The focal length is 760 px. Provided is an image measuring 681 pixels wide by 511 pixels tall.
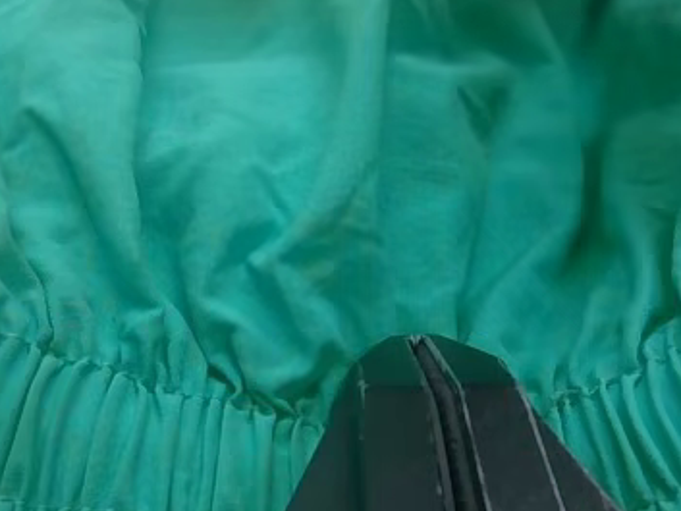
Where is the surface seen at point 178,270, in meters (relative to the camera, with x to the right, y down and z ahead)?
(-0.022, 0.002, 0.100)

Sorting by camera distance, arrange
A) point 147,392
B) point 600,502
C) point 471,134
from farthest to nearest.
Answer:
1. point 471,134
2. point 147,392
3. point 600,502

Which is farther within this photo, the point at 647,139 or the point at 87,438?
the point at 647,139

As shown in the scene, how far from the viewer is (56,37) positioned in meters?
0.117

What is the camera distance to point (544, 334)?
4.20 inches

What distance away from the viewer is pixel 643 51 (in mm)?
134

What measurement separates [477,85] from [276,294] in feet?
0.179

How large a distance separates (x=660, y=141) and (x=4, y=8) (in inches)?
4.27

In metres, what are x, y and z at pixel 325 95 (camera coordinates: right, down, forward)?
(-0.002, -0.024, 0.117)

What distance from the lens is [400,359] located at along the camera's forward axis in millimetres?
77

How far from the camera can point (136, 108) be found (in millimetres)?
110

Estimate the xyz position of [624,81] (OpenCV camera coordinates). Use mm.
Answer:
(50, -30, 134)

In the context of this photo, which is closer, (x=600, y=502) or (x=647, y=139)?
(x=600, y=502)

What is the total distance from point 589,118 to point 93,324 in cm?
9.2

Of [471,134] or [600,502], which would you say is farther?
[471,134]

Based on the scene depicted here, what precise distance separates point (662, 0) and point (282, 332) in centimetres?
9.4

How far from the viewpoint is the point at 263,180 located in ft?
0.347

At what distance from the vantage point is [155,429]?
3.37 inches

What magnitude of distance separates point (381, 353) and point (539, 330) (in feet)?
0.126

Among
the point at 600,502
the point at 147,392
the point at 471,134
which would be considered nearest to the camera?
the point at 600,502

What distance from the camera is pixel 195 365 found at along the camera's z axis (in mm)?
93

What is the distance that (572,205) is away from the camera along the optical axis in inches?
4.86
